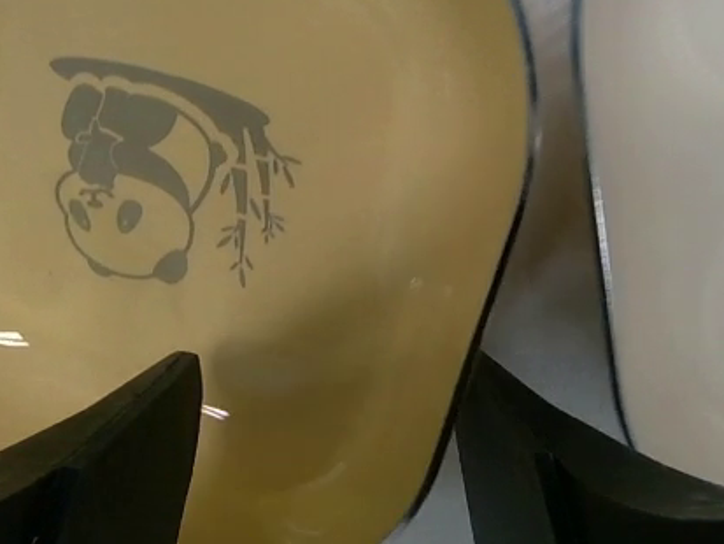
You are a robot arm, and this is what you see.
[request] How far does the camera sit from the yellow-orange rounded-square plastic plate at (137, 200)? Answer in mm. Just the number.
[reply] 154
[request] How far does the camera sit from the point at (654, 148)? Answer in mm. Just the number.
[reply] 120
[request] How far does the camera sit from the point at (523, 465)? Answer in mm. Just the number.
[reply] 88
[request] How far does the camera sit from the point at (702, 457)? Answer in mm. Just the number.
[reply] 139
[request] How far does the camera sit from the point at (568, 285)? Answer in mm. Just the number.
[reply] 141
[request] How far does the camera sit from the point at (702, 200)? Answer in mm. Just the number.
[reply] 122
